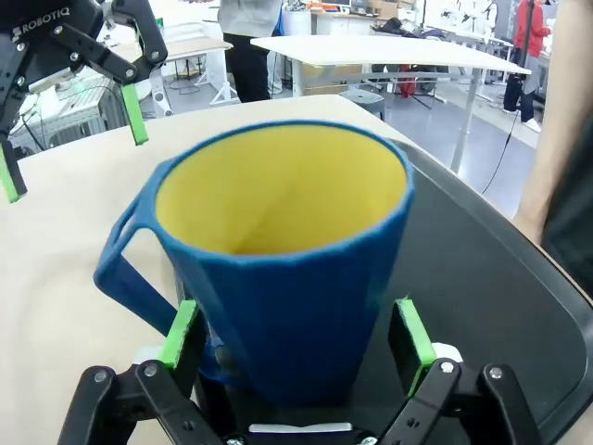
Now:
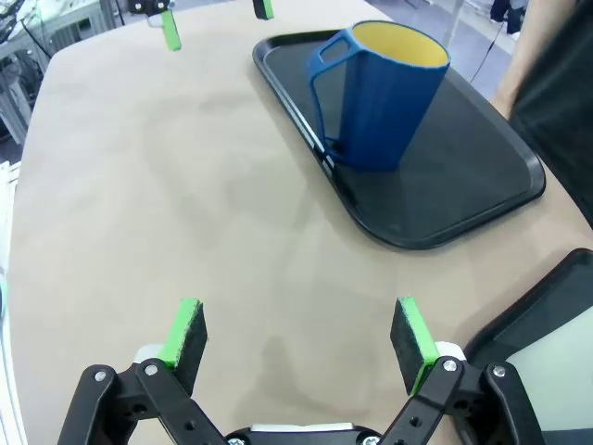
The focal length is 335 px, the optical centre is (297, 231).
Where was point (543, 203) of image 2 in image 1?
out of view
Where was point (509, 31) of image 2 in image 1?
[523, 120]
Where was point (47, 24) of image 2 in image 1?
[47, 124]
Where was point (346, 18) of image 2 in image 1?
hidden
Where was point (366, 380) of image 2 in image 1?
out of view
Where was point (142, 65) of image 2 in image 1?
[60, 201]
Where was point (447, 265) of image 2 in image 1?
out of view
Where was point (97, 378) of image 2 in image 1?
on the gripper
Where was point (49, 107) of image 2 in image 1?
out of view
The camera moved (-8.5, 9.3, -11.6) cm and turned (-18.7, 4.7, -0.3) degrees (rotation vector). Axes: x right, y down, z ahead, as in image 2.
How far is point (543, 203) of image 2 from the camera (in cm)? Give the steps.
Same point in image 1: out of view, so can't triangulate
Depth ~ 30.6 cm
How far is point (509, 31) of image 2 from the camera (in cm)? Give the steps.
Same point in image 1: (523, 120)
Lens distortion: too large to triangulate
Depth ~ 264.0 cm
